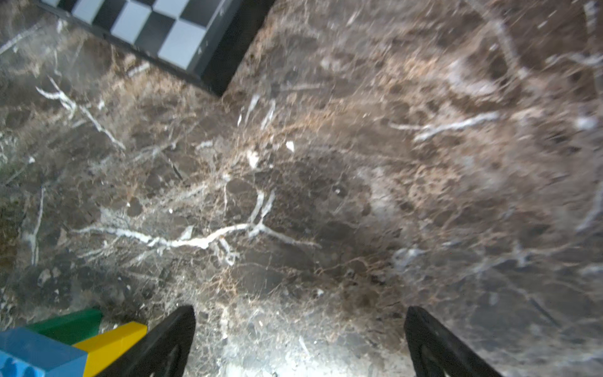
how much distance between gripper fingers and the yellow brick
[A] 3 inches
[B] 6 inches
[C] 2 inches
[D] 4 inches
B

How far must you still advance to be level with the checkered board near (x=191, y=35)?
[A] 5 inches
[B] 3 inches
A

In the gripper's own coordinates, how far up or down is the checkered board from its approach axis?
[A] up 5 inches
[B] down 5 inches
A

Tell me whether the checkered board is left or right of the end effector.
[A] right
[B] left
B

